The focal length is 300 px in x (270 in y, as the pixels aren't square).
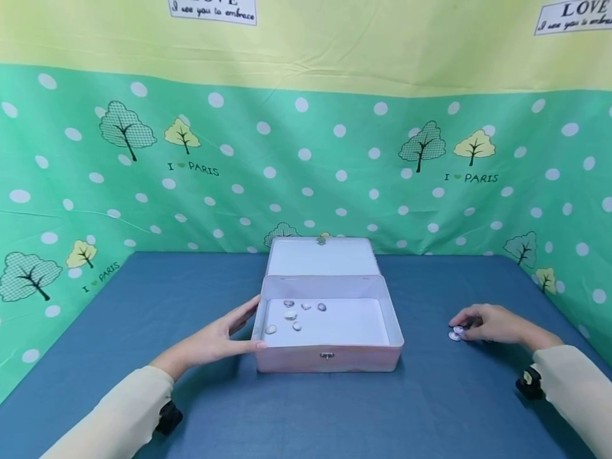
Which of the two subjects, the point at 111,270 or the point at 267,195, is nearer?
the point at 267,195

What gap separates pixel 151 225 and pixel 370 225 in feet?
1.79

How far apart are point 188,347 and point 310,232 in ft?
1.36

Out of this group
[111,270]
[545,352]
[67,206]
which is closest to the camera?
[545,352]

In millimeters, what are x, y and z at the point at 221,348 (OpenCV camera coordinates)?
(-124, 194, 442)

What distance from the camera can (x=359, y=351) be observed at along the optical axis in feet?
1.54

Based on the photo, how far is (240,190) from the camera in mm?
673

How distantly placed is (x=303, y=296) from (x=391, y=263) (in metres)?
0.26

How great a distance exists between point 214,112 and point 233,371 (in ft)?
1.68

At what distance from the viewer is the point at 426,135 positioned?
0.62 metres

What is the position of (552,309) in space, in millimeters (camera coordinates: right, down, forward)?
(516, 186, 607)

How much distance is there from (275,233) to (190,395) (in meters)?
0.41

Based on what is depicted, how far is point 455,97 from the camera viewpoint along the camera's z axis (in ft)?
1.91

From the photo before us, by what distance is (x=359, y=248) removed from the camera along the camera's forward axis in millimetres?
715

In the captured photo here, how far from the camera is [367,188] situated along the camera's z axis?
68.1 centimetres

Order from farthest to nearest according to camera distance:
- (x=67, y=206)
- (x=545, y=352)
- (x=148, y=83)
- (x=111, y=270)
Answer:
(x=111, y=270) > (x=67, y=206) > (x=148, y=83) > (x=545, y=352)

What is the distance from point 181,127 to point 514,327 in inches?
28.03

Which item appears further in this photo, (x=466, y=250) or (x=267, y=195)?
(x=466, y=250)

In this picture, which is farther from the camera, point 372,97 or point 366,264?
point 366,264

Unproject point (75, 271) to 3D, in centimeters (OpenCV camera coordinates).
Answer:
(-49.9, 10.1, 65.9)

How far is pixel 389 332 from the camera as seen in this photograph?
0.57 metres

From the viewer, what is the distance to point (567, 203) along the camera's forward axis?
581 mm

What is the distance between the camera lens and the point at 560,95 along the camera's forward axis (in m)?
0.54
